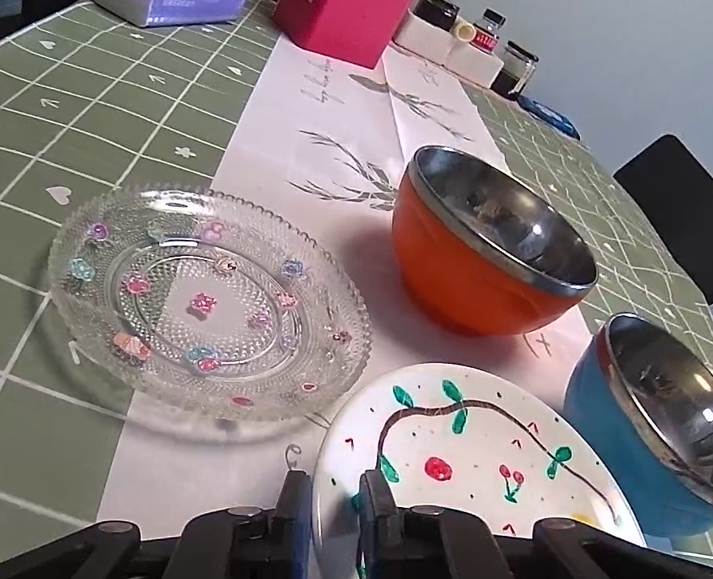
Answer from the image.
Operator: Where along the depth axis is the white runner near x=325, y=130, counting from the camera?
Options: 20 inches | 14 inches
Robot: 20 inches
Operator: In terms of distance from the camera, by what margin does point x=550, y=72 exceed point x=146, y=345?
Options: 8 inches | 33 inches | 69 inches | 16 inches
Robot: 33 inches
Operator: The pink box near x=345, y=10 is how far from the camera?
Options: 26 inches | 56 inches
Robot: 26 inches
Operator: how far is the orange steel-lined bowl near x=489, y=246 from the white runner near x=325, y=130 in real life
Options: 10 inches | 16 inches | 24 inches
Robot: 10 inches
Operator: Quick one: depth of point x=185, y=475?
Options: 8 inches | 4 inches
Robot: 8 inches
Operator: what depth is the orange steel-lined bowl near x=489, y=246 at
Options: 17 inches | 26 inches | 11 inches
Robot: 11 inches
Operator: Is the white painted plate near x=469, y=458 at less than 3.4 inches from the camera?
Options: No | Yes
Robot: No
